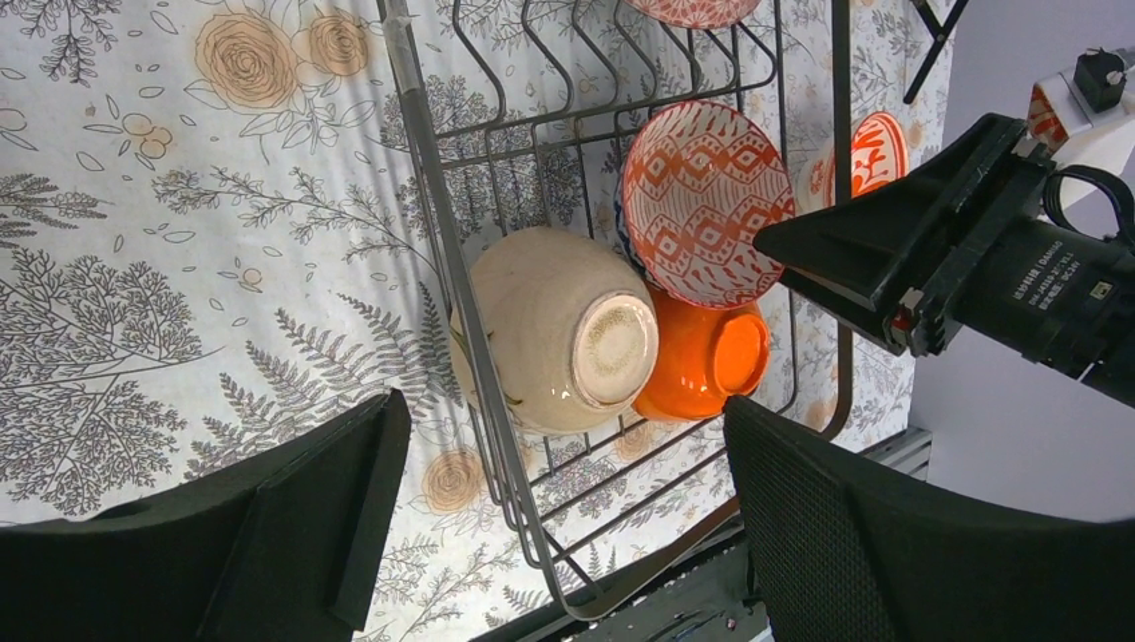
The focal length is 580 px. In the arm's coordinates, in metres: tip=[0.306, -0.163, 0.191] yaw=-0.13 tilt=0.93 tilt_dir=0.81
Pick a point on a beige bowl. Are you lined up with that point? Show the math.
Beige bowl: at (565, 306)
Going straight down, the gripper lands at: (345, 317)
Gap right in the picture ≈ 0.074 m
Gap up in the picture ≈ 0.008 m
Picture right, in the arm's axes = (cos(yaw), sin(yaw)) = (cos(-0.13), sin(-0.13)) = (0.992, -0.130)
Picture up, in the arm's axes = (-sin(yaw), cos(yaw)) = (0.130, 0.992)
Move = gap right × picture right + gap up × picture up = 0.074 × (0.992, -0.130) + 0.008 × (0.130, 0.992) = (0.074, -0.002) m
Target = tip + move = (0.306, -0.163) + (0.074, -0.002) = (0.380, -0.165) m
Length of the move = √(0.074² + (-0.002)²) = 0.074 m
Lined up (within 0.02 m)? 0.074 ≥ 0.02, so no
